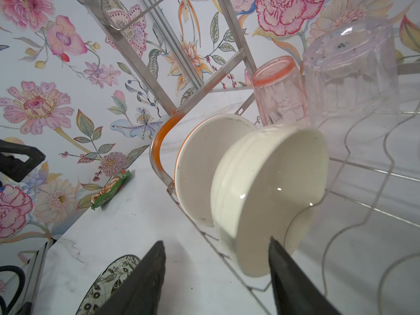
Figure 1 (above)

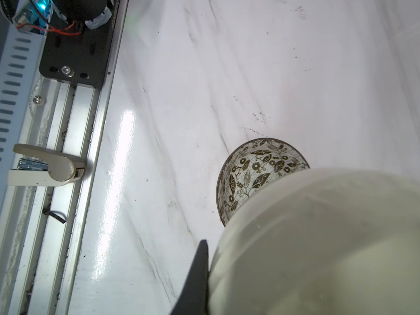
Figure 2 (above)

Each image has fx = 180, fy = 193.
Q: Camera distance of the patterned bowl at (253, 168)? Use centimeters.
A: 24cm
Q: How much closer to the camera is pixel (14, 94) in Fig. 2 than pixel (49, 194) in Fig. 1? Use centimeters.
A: 36cm
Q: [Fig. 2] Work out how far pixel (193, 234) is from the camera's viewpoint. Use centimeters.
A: 24cm
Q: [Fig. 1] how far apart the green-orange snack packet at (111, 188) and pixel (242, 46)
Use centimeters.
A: 49cm
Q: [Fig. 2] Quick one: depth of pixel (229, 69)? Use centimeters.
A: 26cm
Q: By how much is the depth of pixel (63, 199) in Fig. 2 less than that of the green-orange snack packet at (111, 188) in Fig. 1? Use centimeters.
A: 30cm
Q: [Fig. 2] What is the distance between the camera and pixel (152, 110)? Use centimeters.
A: 24cm
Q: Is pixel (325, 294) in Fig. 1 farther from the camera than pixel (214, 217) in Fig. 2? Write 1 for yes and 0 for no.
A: 0
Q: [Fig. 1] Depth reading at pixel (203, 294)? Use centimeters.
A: 23cm
